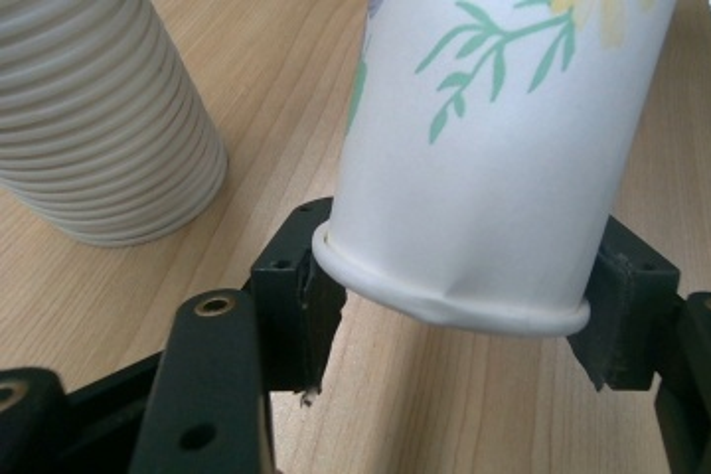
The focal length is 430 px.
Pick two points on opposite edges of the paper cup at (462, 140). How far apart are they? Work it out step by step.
True span ≈ 4.6 cm
Opposite edges: (350, 113), (619, 178)
Span in the image = √((619 - 350)² + (178 - 113)²) = 277 px
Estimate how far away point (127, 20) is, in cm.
12.0
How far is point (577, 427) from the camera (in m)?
0.14
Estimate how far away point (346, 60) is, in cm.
22.7
